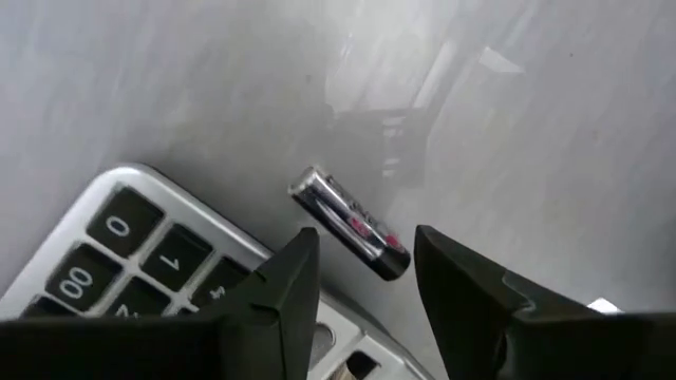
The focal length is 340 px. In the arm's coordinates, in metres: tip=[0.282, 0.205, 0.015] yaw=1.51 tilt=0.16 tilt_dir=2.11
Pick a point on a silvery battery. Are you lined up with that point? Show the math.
Silvery battery: at (349, 224)
Going straight down, the gripper lands at: (371, 248)
Gap right in the image ≈ -0.008 m
Gap up in the image ≈ 0.009 m
Image right, in the arm's axes = (cos(yaw), sin(yaw)) = (cos(1.51), sin(1.51)) = (0.061, 0.998)
Image up, in the arm's axes = (-sin(yaw), cos(yaw)) = (-0.998, 0.061)
Move = gap right × image right + gap up × image up = -0.008 × (0.061, 0.998) + 0.009 × (-0.998, 0.061) = (-0.009, -0.007) m
New position = tip + move = (0.282, 0.205) + (-0.009, -0.007) = (0.273, 0.198) m
Distance to move = √((-0.009)² + (-0.007)²) = 0.011 m
Lined up (within 0.02 m)? 0.011 < 0.02, so yes
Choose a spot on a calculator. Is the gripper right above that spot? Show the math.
Calculator: at (158, 263)
Going straight down, the gripper lands at: (371, 248)
Gap right in the image ≈ -0.062 m
Gap up in the image ≈ 0.001 m
Image right, in the arm's axes = (cos(yaw), sin(yaw)) = (cos(1.51), sin(1.51)) = (0.061, 0.998)
Image up, in the arm's axes = (-sin(yaw), cos(yaw)) = (-0.998, 0.061)
Move = gap right × image right + gap up × image up = -0.062 × (0.061, 0.998) + 0.001 × (-0.998, 0.061) = (-0.005, -0.062) m
New position = tip + move = (0.282, 0.205) + (-0.005, -0.062) = (0.277, 0.143) m
Distance to move = √((-0.005)² + (-0.062)²) = 0.062 m
Lined up (within 0.02 m)? 0.062 ≥ 0.02, so no
